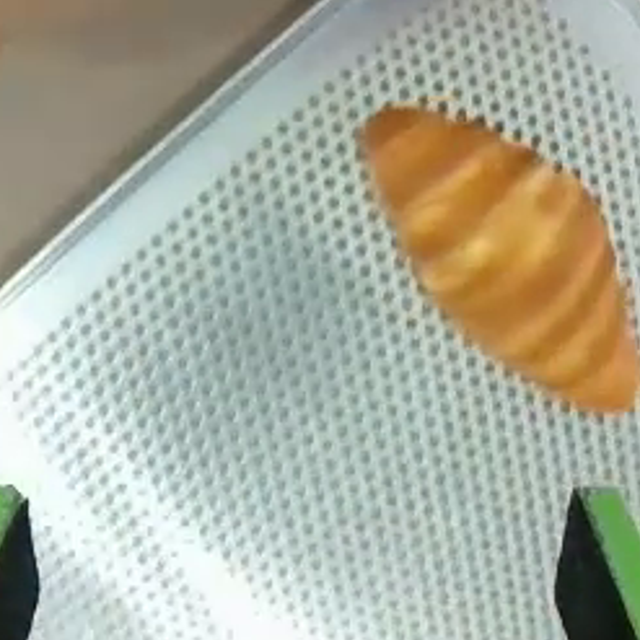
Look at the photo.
Would the perforated metal tray near (244,462) take up less room on the table than the golden croissant?
[A] yes [B] no
Answer:
B
Is the golden croissant lost if only the left half of the frame is kept?
[A] yes [B] no
Answer:
A
In which direction, right or left, would the golden croissant travel across the frame if it were brought toward the middle?
[A] right [B] left
Answer:
B
Suppose a drawer is sized exactly for the golden croissant. Could the perforated metal tray near (244,462) go in it?
[A] no [B] yes
Answer:
A
